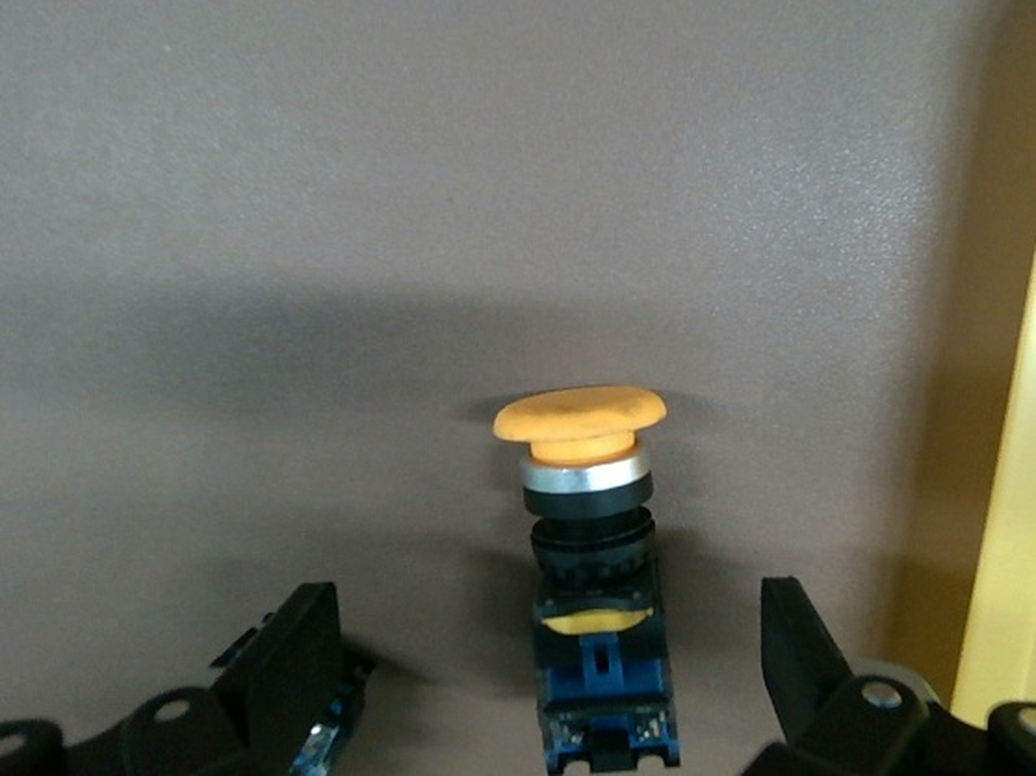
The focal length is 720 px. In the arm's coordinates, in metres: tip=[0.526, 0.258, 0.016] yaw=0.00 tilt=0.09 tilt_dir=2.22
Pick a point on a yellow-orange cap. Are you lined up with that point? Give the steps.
Yellow-orange cap: pixel (570, 427)
Going straight down, the gripper lands at: (550, 594)
Error right in the image ≈ 0.006 m
Error up in the image ≈ 0.041 m
Image right, in the arm's axes = (cos(yaw), sin(yaw)) = (cos(0.00), sin(0.00)) = (1.000, 0.000)
Image up, in the arm's axes = (-sin(yaw), cos(yaw)) = (0.000, 1.000)
Move = error right * image right + error up * image up = 0.006 * (1.000, 0.000) + 0.041 * (0.000, 1.000) = (0.006, 0.041) m
New position = tip + move = (0.526, 0.258) + (0.006, 0.041) = (0.532, 0.299) m
Distance to move = sqrt(0.006^2 + 0.041^2) = 0.041 m
Lined up (within 0.02 m)? 0.041 >= 0.02, so no
